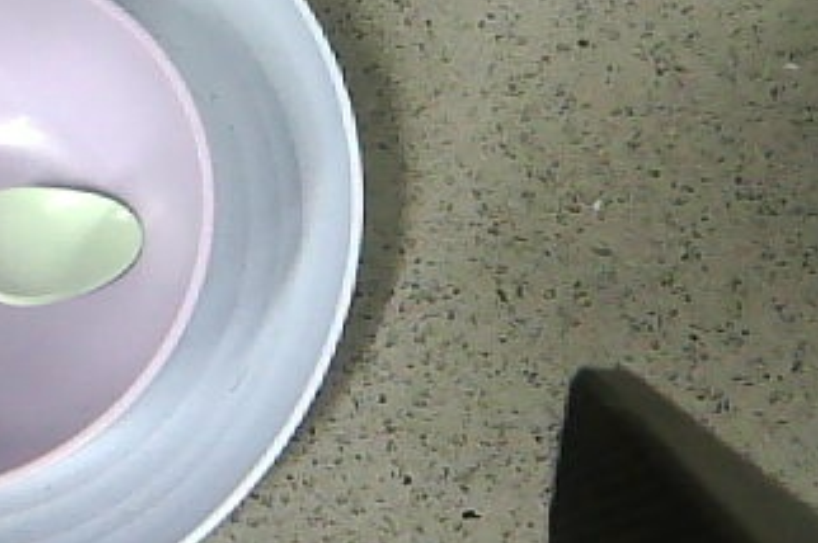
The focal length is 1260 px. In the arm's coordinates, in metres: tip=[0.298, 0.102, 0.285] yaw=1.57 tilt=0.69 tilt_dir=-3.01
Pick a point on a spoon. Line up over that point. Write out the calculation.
Spoon: pixel (21, 244)
Spot straight below the gripper: (305, 510)
Offset right in the image ~ -0.074 m
Offset up in the image ~ 0.066 m
Image right, in the arm's axes = (cos(yaw), sin(yaw)) = (cos(1.57), sin(1.57)) = (0.001, 1.000)
Image up, in the arm's axes = (-sin(yaw), cos(yaw)) = (-1.000, 0.001)
Move = offset right * image right + offset up * image up = -0.074 * (0.001, 1.000) + 0.066 * (-1.000, 0.001) = (-0.066, -0.074) m
Target = tip + move = (0.298, 0.102) + (-0.066, -0.074) = (0.232, 0.028) m
Length of the move = sqrt((-0.066)**2 + (-0.074)**2) = 0.099 m
Lined up before the move (within 0.02 m)? 0.099 >= 0.02, so no
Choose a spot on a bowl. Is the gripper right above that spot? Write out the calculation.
Bowl: pixel (34, 536)
Spot straight below the gripper: (305, 510)
Offset right in the image ~ -0.068 m
Offset up in the image ~ -0.007 m
Image right, in the arm's axes = (cos(yaw), sin(yaw)) = (cos(1.57), sin(1.57)) = (0.001, 1.000)
Image up, in the arm's axes = (-sin(yaw), cos(yaw)) = (-1.000, 0.001)
Move = offset right * image right + offset up * image up = -0.068 * (0.001, 1.000) + (-0.007) * (-1.000, 0.001) = (0.007, -0.068) m
Target = tip + move = (0.298, 0.102) + (0.007, -0.068) = (0.305, 0.034) m
Length of the move = sqrt(0.007**2 + (-0.068)**2) = 0.068 m
Lined up (within 0.02 m)? 0.068 >= 0.02, so no
